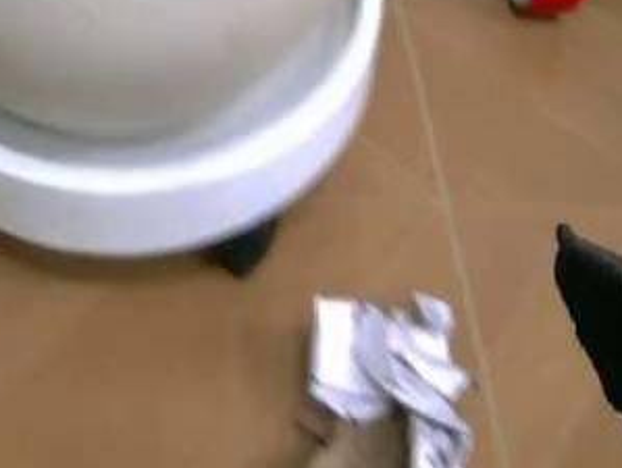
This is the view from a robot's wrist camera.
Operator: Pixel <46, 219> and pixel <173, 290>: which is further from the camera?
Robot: pixel <173, 290>
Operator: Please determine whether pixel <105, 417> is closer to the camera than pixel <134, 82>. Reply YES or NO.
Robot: NO
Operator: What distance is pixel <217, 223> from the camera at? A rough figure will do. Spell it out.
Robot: forty-three centimetres
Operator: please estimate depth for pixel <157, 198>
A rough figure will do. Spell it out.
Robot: forty-one centimetres
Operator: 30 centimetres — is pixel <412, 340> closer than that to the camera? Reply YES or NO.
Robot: NO
